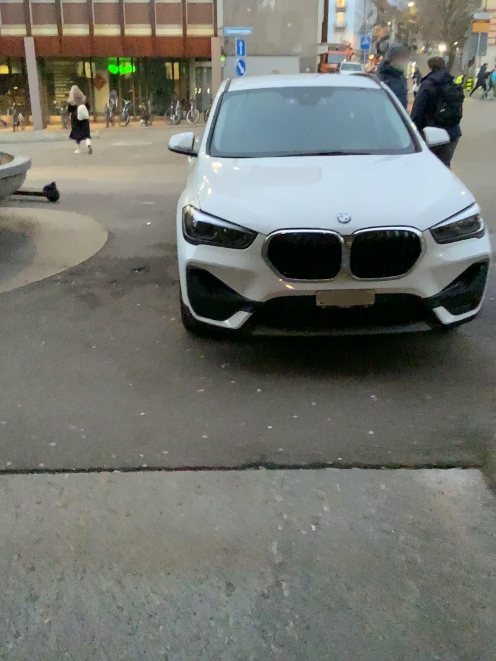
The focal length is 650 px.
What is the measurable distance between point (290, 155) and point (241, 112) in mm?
649

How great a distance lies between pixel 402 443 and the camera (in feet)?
9.25

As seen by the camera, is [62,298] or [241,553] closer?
[241,553]

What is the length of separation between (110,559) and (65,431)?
3.01ft

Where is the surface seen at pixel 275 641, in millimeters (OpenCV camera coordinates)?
(74, 853, 1812)

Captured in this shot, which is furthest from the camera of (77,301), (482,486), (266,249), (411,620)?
(77,301)

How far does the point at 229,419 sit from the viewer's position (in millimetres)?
3035

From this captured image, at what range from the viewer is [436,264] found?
344 cm

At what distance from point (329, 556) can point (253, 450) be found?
0.72m

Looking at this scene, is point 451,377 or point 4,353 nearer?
point 451,377

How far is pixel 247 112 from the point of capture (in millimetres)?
4664

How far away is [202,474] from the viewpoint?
8.58 ft

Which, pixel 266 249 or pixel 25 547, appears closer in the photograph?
pixel 25 547

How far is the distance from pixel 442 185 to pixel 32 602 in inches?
116

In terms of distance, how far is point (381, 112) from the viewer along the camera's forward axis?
185 inches

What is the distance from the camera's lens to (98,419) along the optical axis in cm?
302

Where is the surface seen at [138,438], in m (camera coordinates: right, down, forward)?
(-0.48, 0.47, 2.87)

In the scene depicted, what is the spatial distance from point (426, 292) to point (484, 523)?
54.9 inches

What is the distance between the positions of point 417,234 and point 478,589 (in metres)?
1.90

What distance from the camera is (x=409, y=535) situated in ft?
7.35

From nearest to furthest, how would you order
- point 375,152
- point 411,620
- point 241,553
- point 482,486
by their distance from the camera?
point 411,620 < point 241,553 < point 482,486 < point 375,152

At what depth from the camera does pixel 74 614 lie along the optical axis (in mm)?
1902

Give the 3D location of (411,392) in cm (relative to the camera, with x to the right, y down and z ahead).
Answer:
(83, 31, 330)
